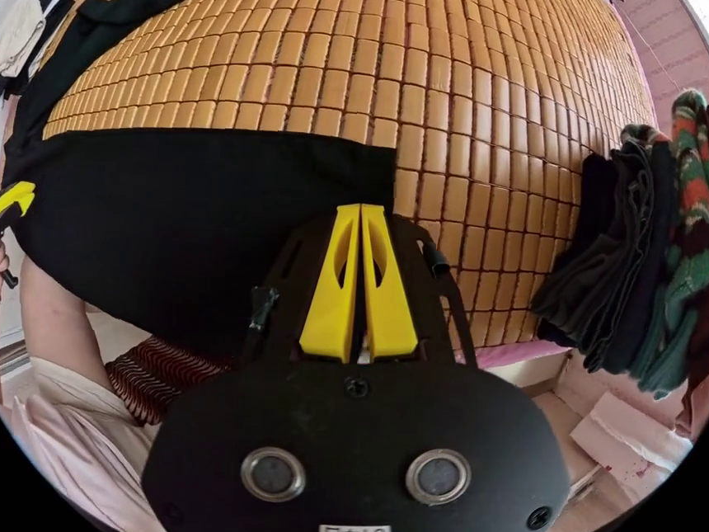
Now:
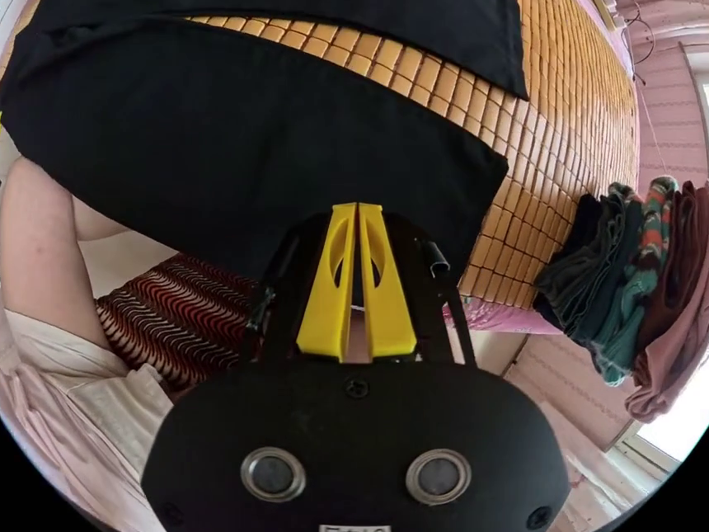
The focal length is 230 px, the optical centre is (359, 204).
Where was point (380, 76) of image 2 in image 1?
[225, 119]
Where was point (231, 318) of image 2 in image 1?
[217, 375]
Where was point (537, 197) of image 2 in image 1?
[505, 187]
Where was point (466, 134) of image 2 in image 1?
[340, 143]
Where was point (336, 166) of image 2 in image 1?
[200, 231]
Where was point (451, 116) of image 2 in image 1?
[319, 128]
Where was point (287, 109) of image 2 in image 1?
[155, 187]
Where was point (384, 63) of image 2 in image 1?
[228, 103]
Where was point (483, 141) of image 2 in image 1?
[378, 141]
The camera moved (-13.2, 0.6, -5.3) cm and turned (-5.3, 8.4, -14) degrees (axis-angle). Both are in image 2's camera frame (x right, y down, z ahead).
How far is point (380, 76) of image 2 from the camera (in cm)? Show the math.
In image 1: (225, 119)
Lens distortion: too large to triangulate
Depth: about 19.6 cm
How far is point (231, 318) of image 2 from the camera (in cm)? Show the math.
In image 1: (217, 375)
Lens distortion: too large to triangulate
Depth: about 31.9 cm
